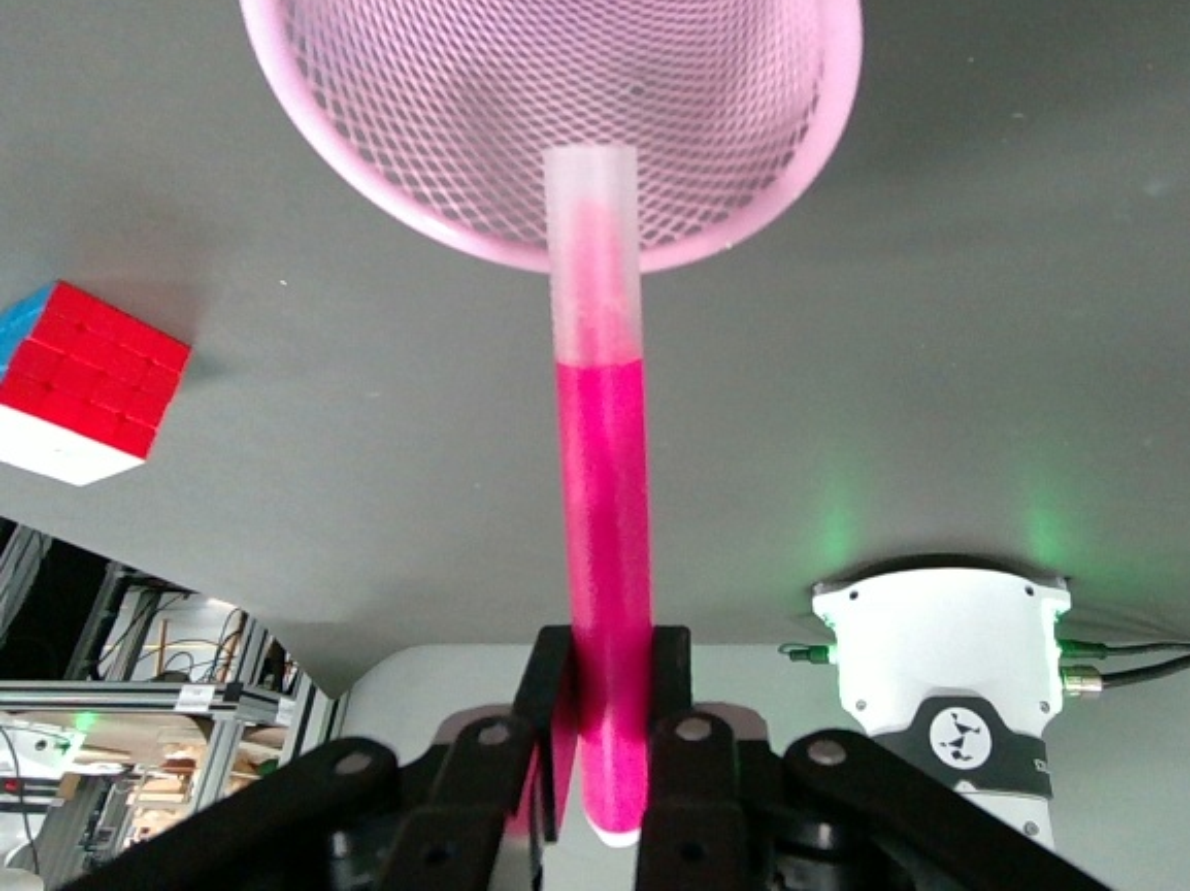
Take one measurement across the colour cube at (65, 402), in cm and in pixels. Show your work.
Real size ≈ 8.3 cm
Endpoints: (36, 471), (109, 305)
Apparent size = √((109 − 36)² + (471 − 305)²) = 181 px
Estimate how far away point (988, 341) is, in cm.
33.2
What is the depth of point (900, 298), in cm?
31.1
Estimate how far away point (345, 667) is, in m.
0.921
